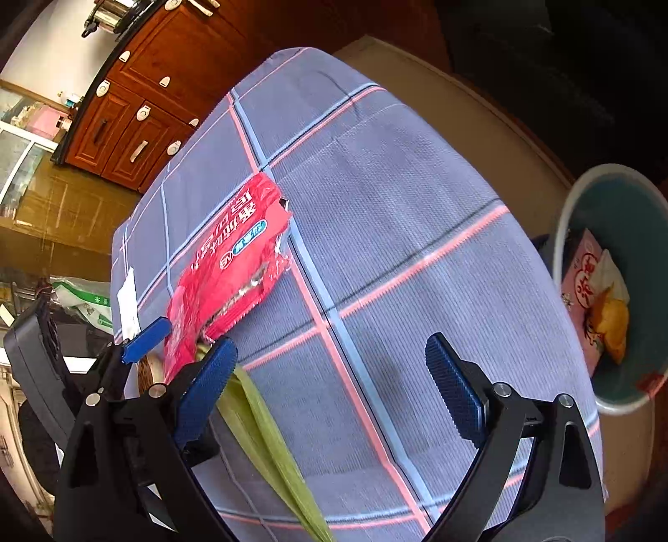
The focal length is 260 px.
Compared with the surface at (227, 129), the surface at (168, 143) is farther from the lens by 57.3 cm.
Of the surface at (256, 201) and the surface at (416, 93), the one in front from the camera's view is the surface at (256, 201).
The camera is separated from the surface at (376, 425) by 13.6 cm.
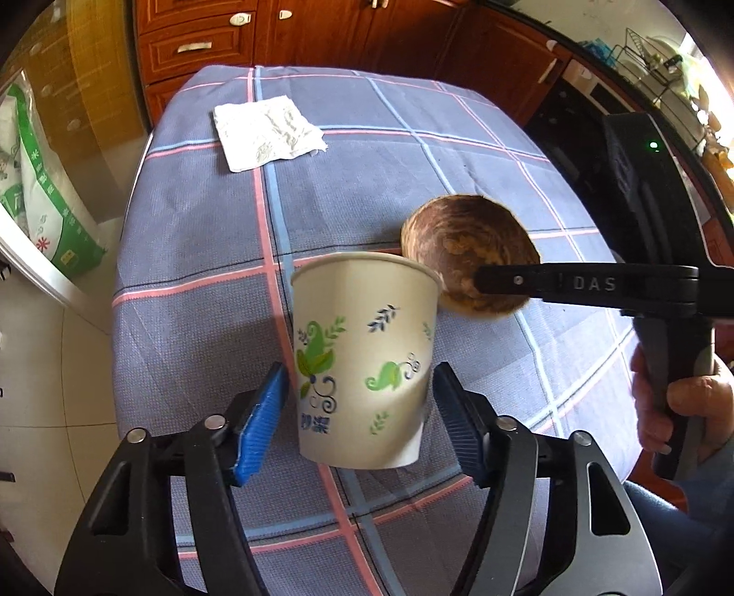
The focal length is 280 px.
Compared with the surface at (565, 348), the surface at (365, 102) is farther from the lens by 9.0 cm.
Of the surface at (146, 329) and the surface at (568, 224), the one in front from the camera's view is the surface at (146, 329).
The camera is separated from the surface at (494, 120) by 37.9 cm.
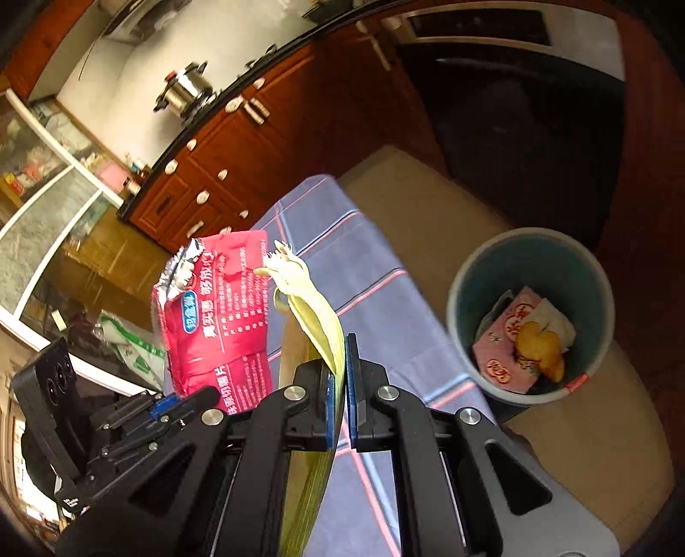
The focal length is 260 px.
Compared with the surface at (444, 417), the surface at (254, 223) is farther from the lens by 125.8 cm.
Of the surface at (134, 163) and the surface at (212, 101), the one in front from the camera's view is the surface at (212, 101).
The camera is separated from the surface at (380, 133) by 121.1 cm.
